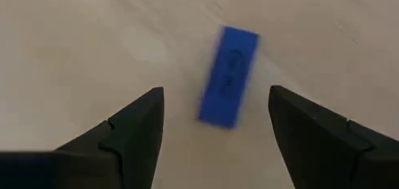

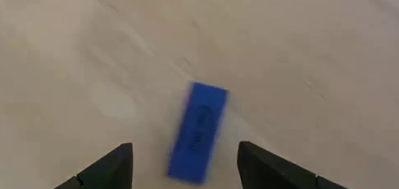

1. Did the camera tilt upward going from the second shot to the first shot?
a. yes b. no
b
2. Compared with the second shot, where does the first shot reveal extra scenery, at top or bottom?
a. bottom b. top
a
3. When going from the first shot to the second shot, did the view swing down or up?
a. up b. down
a
